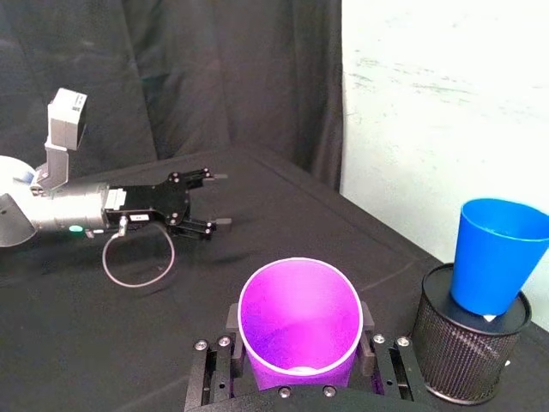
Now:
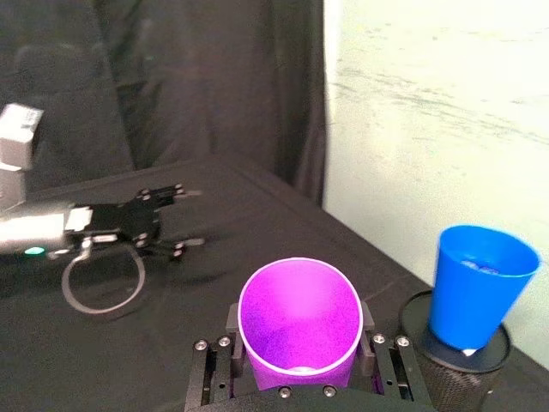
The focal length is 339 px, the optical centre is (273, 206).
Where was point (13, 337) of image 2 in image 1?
[57, 309]
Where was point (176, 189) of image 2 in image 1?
[204, 172]
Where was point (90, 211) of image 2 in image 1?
[125, 192]
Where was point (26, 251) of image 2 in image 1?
[69, 228]
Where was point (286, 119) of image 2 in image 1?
[303, 110]
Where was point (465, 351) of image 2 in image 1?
[485, 317]
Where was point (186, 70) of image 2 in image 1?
[207, 63]
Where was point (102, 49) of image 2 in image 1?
[128, 43]
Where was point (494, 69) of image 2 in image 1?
[514, 55]
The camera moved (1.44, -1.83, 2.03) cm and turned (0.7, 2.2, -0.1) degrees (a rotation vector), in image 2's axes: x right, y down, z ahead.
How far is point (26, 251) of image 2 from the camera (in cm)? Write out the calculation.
In image 1: (69, 228)
Lens distortion: small
With the camera's turn undone = (69, 228) rotated by (-0.7, -2.2, 0.1) degrees = (51, 232)
Disparity in x = 51 - 26 = 25 px
Pixels from centre = 51 - 273 = -222 px
Depth = (focal length * move right - pixels from centre * move ahead) / disparity = (339 * 1.44 - (-222) * 2.03) / 25 = (488.16 - (-450.66)) / 25 = 938.82 / 25 = 37.6 cm
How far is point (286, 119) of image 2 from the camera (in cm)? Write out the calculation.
In image 1: (303, 110)
Lens distortion: small
With the camera's turn undone = (303, 110) rotated by (-0.7, -2.2, 0.1) degrees = (290, 115)
Disparity in x = 290 - 286 = 4 px, too small to triangulate
Depth by eye ~ 92.4 cm
